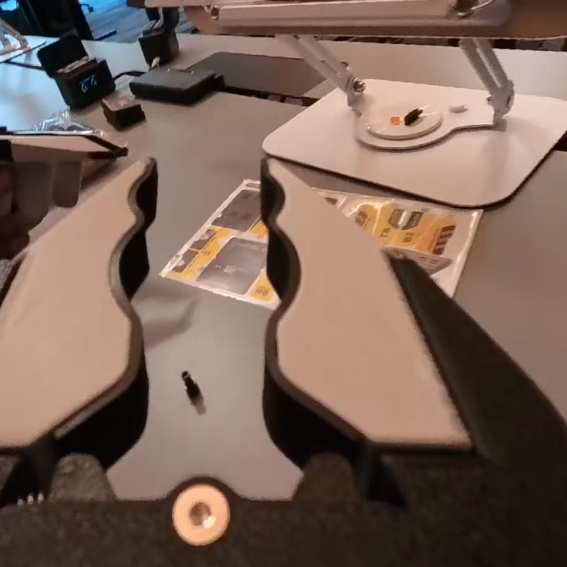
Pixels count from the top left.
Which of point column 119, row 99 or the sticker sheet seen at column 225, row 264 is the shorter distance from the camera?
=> Of the two, point column 119, row 99 and the sticker sheet seen at column 225, row 264, the one nearest the camera is the sticker sheet seen at column 225, row 264.
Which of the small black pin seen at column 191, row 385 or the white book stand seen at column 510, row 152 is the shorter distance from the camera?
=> Of the two, the small black pin seen at column 191, row 385 and the white book stand seen at column 510, row 152, the one nearest the camera is the small black pin.
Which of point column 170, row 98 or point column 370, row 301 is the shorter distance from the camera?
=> Of the two, point column 170, row 98 and point column 370, row 301, the one nearest the camera is point column 370, row 301.
